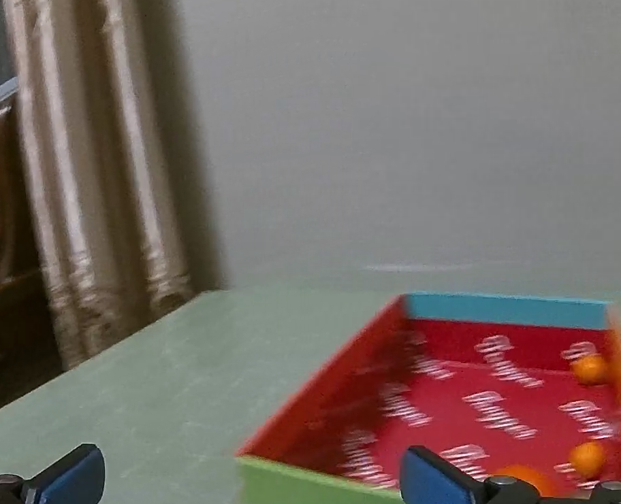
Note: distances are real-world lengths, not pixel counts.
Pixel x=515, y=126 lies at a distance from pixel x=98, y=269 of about 23.6 inches.
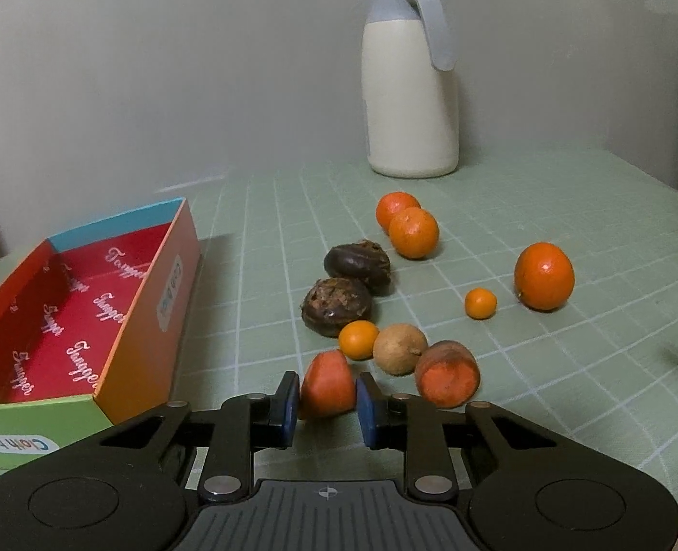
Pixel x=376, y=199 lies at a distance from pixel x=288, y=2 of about 13.9 inches.
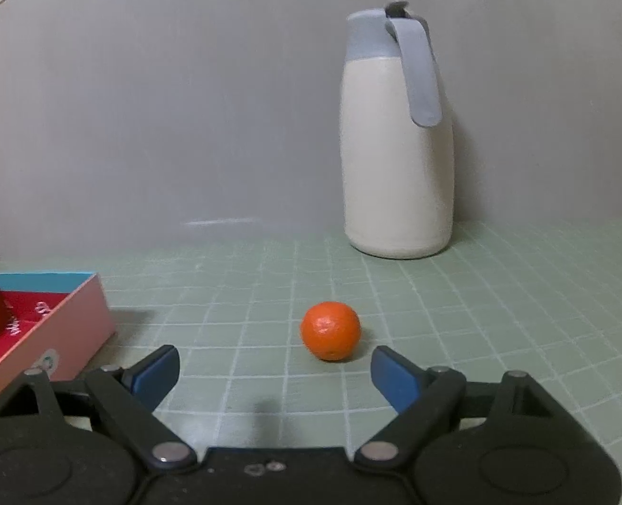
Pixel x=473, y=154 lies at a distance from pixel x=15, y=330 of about 24.8 inches.
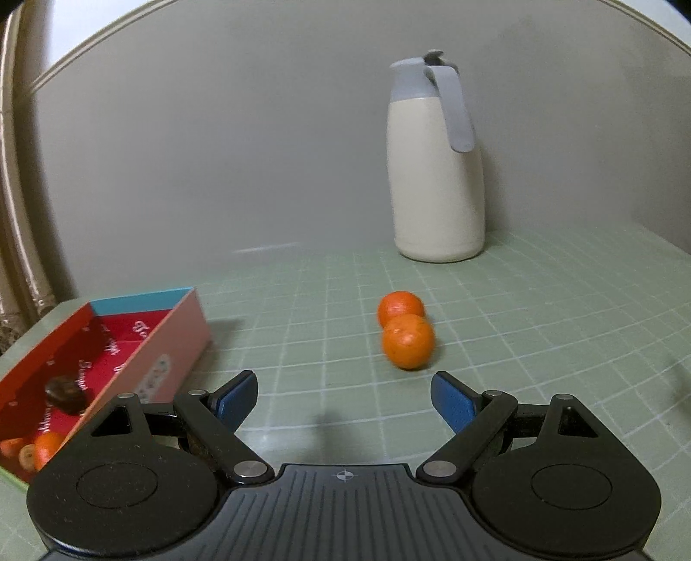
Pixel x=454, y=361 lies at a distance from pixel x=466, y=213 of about 8.8 inches.
